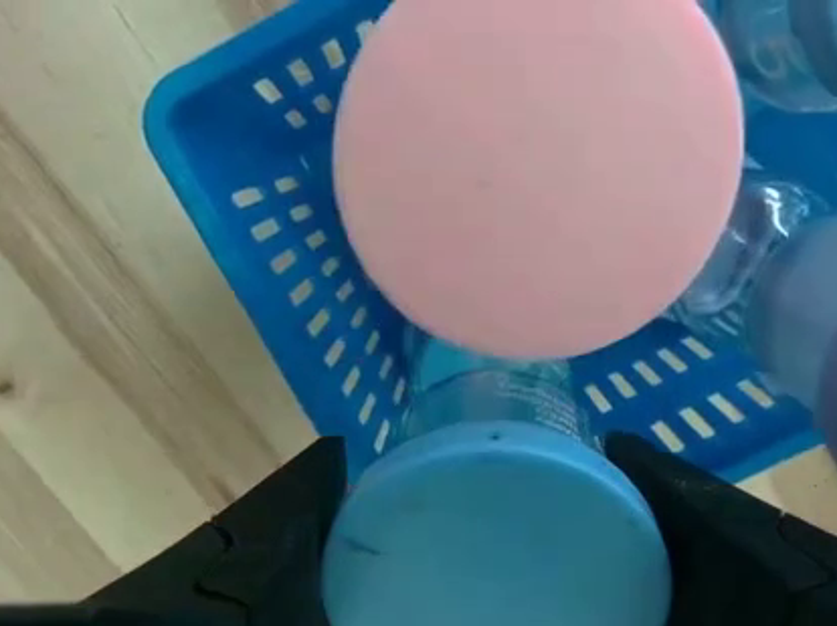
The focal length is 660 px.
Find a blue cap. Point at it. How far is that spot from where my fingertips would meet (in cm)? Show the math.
Where the fingertips would meet: pixel (488, 469), depth: about 10.9 cm
Blue cap: pixel (498, 572), depth: about 7.8 cm
Ahead = object depth - fingertip depth = 7.8 - 10.9 = -3.1 cm
Right of the fingertips: about -0.2 cm
Down from the fingertips: about 0.7 cm
Straight-line distance = sqrt(ahead^2 + right^2 + down^2) = sqrt((-3.1)^2 + (-0.2)^2 + 0.7^2) = 3.2 cm
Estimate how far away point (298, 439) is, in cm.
18.2
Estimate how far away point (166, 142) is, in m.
0.101
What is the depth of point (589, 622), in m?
0.080
